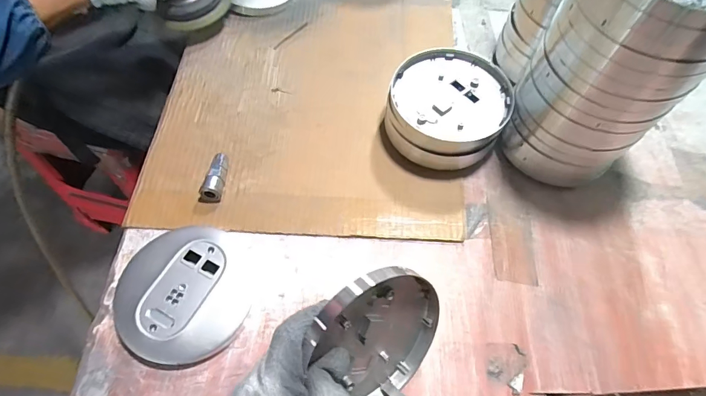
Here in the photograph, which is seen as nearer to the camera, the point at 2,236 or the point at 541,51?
the point at 541,51

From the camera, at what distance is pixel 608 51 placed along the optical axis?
344mm

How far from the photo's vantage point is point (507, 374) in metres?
0.380

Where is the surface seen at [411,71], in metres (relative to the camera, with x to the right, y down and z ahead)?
(0.070, -0.151, 0.481)

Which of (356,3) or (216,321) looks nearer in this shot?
(216,321)

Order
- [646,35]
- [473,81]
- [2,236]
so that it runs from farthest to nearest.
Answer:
[2,236], [473,81], [646,35]

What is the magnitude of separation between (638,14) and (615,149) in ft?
0.502

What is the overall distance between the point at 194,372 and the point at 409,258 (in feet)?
0.778

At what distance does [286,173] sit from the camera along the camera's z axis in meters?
0.481

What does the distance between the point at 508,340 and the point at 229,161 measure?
1.183 feet

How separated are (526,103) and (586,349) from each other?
0.257 metres

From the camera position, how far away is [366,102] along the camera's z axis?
523 mm

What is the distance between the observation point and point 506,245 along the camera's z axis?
17.37 inches

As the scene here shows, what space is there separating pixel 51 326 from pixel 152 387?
925 millimetres

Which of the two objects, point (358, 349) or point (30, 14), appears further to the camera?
point (30, 14)

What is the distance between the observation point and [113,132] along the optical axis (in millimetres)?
641

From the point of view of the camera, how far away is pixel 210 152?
48.0cm

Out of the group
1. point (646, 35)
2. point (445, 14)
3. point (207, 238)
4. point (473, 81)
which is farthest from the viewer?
point (445, 14)

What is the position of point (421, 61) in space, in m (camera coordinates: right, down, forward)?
(0.082, -0.165, 0.488)

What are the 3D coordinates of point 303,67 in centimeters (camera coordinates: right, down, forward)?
(-6.7, -17.7, 54.8)

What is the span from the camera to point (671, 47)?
12.69 inches

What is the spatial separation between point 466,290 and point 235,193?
10.82 inches

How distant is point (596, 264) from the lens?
433mm
